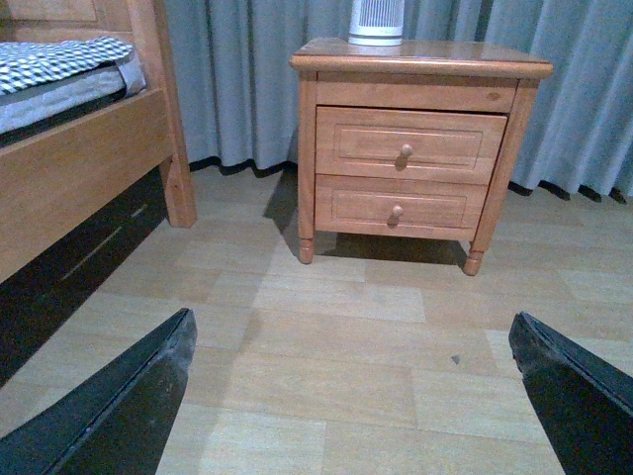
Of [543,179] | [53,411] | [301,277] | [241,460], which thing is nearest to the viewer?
[53,411]

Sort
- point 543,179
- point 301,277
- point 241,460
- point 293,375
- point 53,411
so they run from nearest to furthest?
point 53,411 → point 241,460 → point 293,375 → point 301,277 → point 543,179

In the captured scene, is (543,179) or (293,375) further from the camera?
(543,179)

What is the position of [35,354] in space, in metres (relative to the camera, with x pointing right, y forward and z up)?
(-0.541, 0.752, -0.215)

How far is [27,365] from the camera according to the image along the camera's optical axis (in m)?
0.728

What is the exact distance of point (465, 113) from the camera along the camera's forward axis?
77.1cm

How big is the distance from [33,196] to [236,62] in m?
0.761

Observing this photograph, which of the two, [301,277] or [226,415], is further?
[301,277]

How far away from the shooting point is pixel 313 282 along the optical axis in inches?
37.95

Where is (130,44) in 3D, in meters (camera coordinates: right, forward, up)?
(-0.394, 0.828, 0.421)

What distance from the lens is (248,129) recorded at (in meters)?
1.290

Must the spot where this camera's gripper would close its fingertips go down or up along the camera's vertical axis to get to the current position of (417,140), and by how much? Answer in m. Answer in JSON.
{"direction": "up", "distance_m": 0.226}

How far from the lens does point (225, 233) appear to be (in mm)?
1173

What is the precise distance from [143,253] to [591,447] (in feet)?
3.706

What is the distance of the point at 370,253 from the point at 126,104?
2.209 feet

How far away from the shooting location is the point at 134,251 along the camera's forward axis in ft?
3.570

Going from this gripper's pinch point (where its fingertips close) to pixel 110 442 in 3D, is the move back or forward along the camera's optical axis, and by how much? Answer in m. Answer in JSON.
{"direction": "back", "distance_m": 0.035}

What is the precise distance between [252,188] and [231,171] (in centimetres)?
20.0

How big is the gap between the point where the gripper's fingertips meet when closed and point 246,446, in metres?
0.595

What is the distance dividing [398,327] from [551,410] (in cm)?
76.9

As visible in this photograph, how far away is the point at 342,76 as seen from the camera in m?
0.727

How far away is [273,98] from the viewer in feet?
3.966

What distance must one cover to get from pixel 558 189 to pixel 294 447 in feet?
4.415

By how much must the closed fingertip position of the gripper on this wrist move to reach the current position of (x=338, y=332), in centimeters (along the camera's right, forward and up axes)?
(3.8, 71.5, -16.4)

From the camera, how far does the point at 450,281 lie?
968mm

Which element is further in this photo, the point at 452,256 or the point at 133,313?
the point at 452,256

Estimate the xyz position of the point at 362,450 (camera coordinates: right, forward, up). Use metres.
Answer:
(0.071, 0.604, -0.319)
